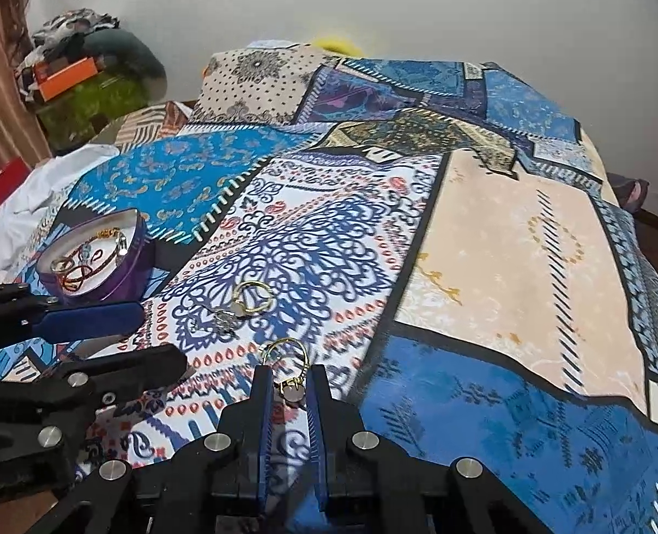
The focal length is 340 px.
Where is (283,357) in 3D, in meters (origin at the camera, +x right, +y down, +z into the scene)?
(-0.019, 0.038, 0.137)

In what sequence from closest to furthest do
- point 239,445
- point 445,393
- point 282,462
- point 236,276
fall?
point 239,445
point 282,462
point 445,393
point 236,276

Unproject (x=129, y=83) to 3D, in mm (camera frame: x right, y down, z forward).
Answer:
(-976, -982, 1324)

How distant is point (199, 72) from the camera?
140.0cm

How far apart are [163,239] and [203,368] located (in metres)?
0.168

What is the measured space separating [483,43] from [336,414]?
4.947 feet

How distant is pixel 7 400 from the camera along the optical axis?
0.192 feet

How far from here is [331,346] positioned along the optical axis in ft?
0.458

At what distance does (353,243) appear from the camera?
0.181m

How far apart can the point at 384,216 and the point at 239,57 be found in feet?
1.891

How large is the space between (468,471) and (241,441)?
57mm

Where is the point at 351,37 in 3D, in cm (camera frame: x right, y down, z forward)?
(13.1, -97.1, 118.3)

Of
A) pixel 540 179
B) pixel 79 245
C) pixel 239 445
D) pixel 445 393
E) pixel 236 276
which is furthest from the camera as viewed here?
pixel 540 179

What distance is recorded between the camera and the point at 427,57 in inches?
46.35

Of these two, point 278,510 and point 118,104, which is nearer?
point 278,510

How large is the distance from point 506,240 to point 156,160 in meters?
0.355

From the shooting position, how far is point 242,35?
124.0cm

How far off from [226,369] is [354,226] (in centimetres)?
10.3

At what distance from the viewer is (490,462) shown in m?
0.094

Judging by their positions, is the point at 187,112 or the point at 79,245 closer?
the point at 79,245

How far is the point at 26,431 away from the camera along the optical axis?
55mm

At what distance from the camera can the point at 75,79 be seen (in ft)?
3.295

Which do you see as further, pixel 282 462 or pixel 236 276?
pixel 236 276
